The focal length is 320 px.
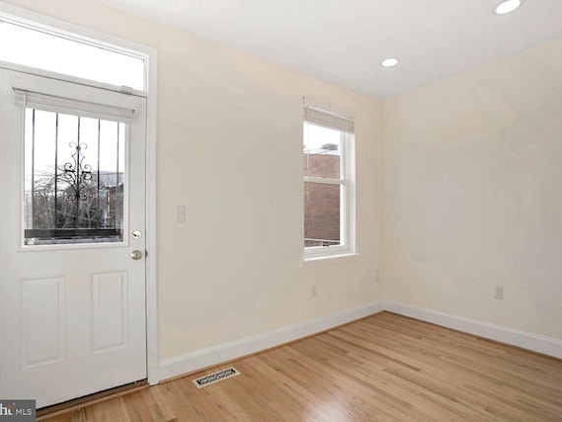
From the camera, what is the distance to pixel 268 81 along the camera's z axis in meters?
3.01

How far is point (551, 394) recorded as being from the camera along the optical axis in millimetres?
2183

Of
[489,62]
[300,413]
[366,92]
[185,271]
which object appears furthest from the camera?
[366,92]

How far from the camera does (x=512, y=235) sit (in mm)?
2997

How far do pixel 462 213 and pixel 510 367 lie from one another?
144 cm

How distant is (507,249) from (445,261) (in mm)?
597

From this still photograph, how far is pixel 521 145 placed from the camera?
2.91 m

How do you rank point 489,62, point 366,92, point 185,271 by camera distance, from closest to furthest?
point 185,271 → point 489,62 → point 366,92

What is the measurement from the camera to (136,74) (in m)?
2.39

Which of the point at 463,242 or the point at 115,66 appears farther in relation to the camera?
the point at 463,242

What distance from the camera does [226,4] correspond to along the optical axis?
2204 millimetres

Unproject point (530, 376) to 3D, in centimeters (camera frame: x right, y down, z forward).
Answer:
(188, 124, 243)

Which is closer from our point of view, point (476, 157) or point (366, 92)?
point (476, 157)

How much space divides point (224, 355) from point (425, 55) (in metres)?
3.16

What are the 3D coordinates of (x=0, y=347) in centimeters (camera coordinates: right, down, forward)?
(-163, 79, 189)

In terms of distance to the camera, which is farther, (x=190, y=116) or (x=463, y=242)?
(x=463, y=242)

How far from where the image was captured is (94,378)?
7.11ft

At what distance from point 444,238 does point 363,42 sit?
7.14ft

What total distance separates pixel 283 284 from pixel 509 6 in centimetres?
276

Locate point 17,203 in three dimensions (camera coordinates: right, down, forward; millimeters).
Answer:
(-1578, -47, 1951)

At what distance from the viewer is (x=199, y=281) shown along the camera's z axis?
8.47 ft

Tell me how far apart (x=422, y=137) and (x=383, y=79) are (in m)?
0.81

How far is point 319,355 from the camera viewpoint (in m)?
2.83
